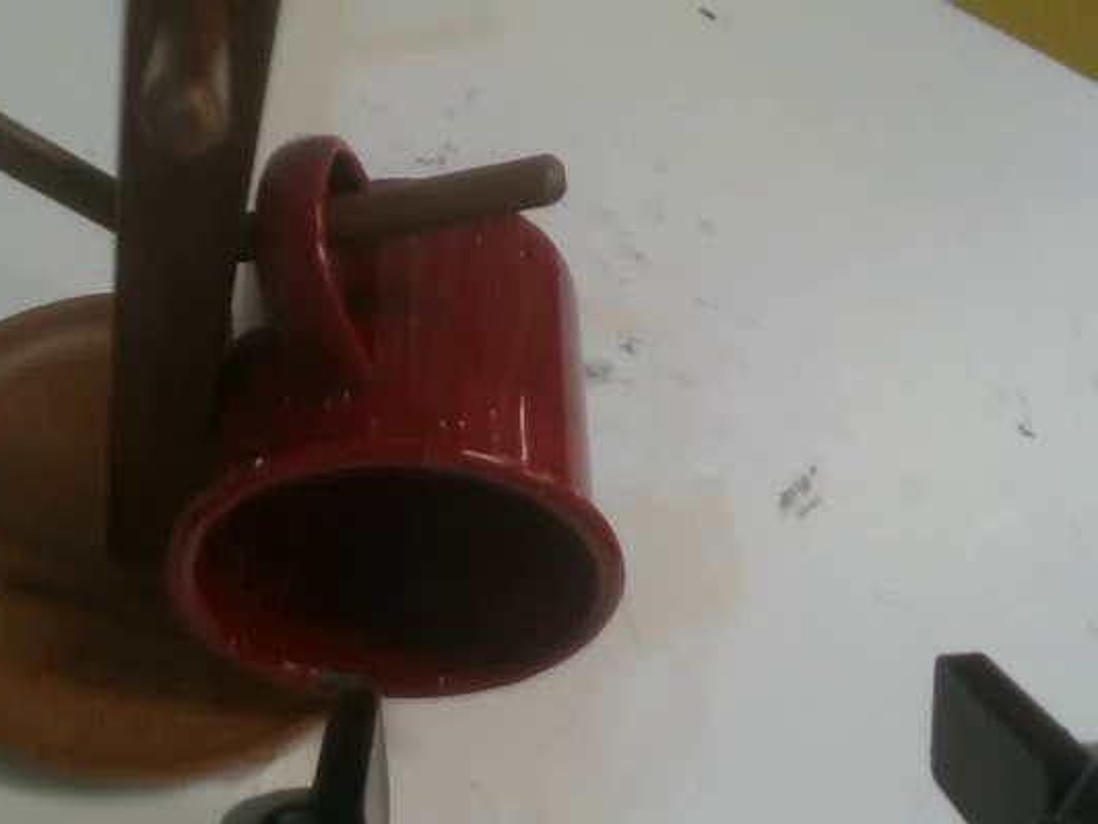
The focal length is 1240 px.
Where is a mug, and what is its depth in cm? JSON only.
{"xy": [393, 531], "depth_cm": 33.1}
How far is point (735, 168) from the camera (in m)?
0.498
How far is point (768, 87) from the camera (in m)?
0.527
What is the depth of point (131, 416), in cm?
28.5
